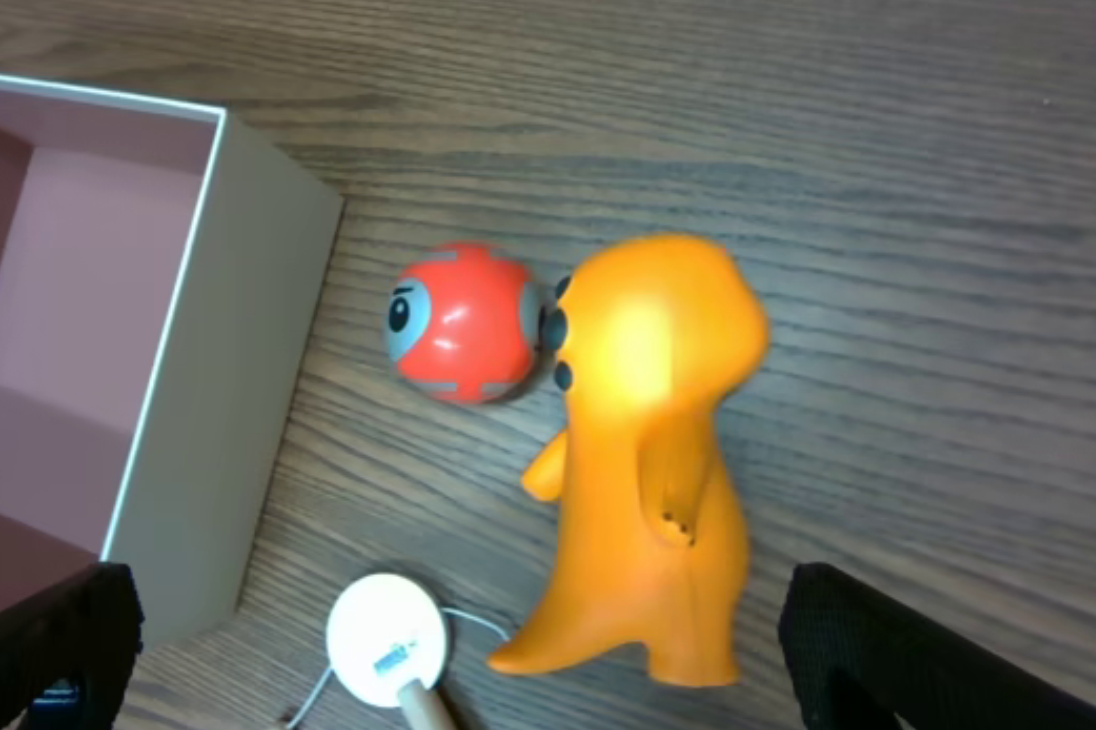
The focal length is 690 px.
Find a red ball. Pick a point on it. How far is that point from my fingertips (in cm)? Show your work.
Where the fingertips would meet: pixel (448, 605), depth ≈ 9.5 cm
Red ball: pixel (457, 320), depth ≈ 22.9 cm
Forward = object depth − fingertip depth = 22.9 − 9.5 = 13.4 cm
Right of the fingertips ≈ 0.3 cm
Down from the fingertips ≈ -4.6 cm
Straight-line distance = √(forward² + right² + down²) = √(13.4² + 0.3² + (-4.6)²) = 14.2 cm
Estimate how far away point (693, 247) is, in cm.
21.4
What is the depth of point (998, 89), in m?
0.241
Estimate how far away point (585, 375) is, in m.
0.214
